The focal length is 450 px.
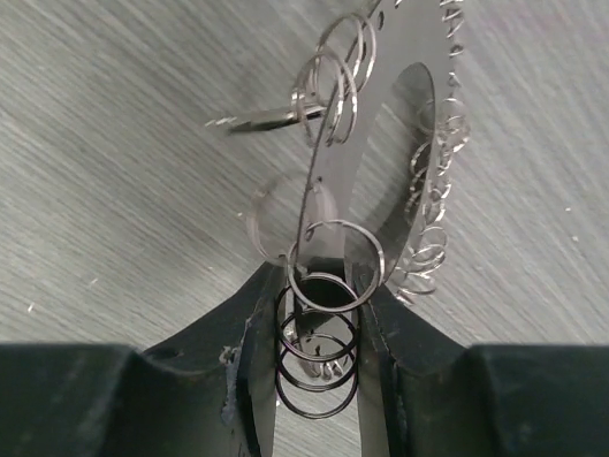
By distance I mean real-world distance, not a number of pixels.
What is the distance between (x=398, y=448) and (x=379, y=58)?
5.14 inches

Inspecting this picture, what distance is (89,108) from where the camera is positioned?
0.539 feet

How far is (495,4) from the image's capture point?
0.21 meters

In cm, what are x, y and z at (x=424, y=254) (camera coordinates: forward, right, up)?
(23.1, 6.2, -1.4)

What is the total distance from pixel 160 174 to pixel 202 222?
0.03 meters

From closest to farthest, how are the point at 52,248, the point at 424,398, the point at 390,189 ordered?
1. the point at 424,398
2. the point at 52,248
3. the point at 390,189

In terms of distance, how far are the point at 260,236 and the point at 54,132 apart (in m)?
0.09

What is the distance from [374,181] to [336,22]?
0.235ft

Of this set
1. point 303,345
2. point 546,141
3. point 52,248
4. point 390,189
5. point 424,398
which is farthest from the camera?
point 546,141

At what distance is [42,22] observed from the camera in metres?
0.15

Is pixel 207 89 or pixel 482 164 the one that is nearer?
pixel 207 89

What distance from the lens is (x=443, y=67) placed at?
205 mm

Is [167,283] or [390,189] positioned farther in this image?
[390,189]

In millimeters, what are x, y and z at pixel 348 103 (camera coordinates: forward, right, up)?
(149, 15, 42)

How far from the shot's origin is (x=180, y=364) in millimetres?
71

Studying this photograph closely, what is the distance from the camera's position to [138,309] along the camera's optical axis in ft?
0.61

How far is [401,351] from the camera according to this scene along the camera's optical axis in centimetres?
7.6

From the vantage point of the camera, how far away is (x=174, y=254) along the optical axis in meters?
0.19

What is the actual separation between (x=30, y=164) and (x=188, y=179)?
0.178ft

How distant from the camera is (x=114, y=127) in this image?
0.17 m

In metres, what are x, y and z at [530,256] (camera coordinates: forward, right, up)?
(0.260, 0.133, -0.016)

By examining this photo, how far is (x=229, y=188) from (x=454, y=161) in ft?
0.38
